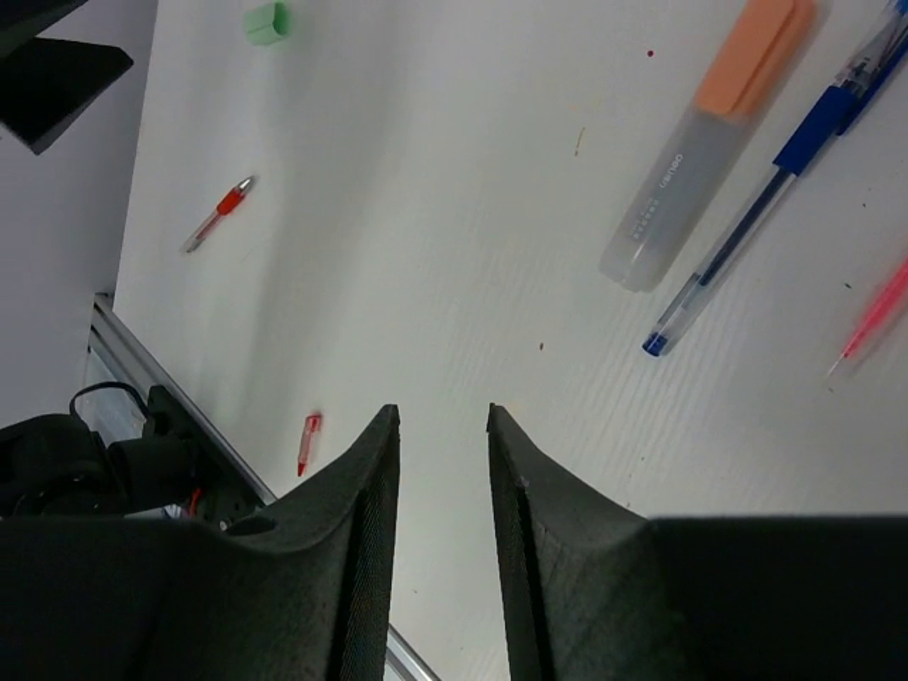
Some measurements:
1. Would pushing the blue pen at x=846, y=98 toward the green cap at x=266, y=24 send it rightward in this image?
no
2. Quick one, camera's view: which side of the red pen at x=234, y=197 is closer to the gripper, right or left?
right
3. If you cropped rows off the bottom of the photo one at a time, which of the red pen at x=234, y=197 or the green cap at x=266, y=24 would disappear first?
the red pen
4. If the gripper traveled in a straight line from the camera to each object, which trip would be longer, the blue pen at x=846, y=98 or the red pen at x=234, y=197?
the red pen
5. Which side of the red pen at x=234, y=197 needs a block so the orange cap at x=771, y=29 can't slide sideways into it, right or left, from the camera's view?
right
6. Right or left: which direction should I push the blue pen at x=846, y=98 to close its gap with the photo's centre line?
left
